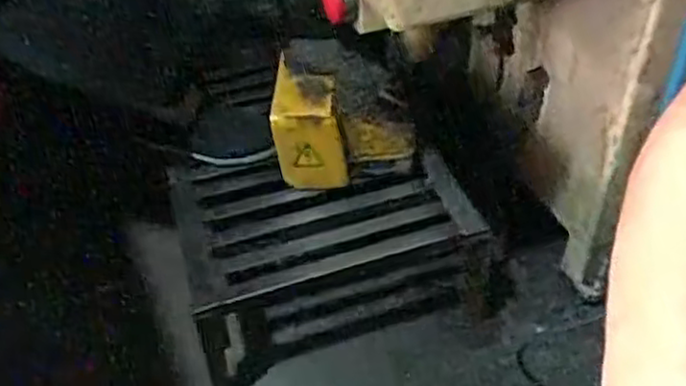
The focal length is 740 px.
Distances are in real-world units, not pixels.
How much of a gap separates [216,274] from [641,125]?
2.221 feet

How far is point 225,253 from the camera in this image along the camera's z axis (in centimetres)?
113.6

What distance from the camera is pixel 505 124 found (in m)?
1.26

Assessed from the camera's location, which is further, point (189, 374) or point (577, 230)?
point (577, 230)

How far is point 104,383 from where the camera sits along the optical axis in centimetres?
108.1

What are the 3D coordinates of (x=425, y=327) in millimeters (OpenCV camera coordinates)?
(143, 234, 1268)

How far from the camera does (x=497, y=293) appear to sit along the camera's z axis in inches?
50.99

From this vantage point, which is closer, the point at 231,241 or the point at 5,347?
the point at 5,347

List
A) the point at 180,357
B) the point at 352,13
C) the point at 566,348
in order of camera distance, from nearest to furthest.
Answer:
1. the point at 352,13
2. the point at 180,357
3. the point at 566,348

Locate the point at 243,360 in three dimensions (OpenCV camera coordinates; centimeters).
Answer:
(-16.7, 28.0, 123.6)

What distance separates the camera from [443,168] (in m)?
1.23

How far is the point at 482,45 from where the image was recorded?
1.28m

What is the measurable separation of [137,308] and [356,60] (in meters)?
0.52

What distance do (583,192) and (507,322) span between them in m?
0.26

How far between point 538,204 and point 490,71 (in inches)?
9.76

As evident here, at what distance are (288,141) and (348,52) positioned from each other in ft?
0.67

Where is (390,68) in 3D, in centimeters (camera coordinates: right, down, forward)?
(8.1, -21.3, 126.6)

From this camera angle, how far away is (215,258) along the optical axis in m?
1.13

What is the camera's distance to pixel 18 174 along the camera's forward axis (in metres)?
1.08

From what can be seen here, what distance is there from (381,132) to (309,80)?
142 millimetres

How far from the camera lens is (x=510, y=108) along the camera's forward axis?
1267 mm

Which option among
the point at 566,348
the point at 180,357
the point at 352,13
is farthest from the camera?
the point at 566,348

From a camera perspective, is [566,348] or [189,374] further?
[566,348]
